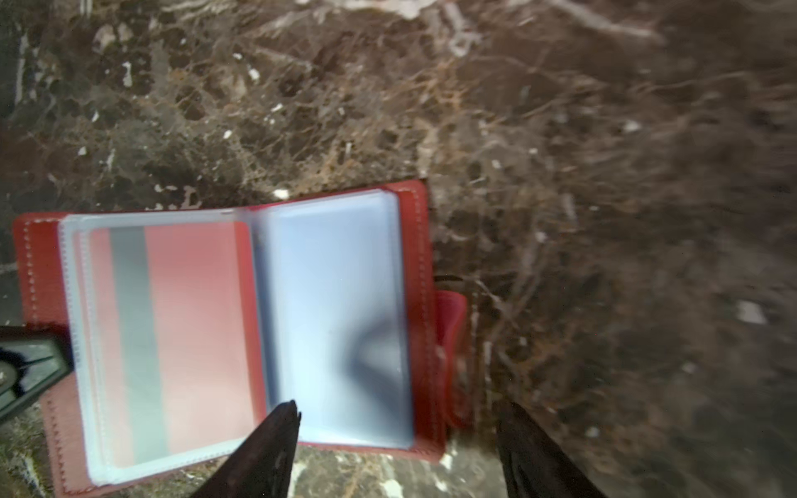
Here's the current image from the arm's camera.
offset from gripper axis to the red card holder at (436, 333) (millimeters; use signs: + is right and down): 17, -14
range to the red card holder (millimeters): 108
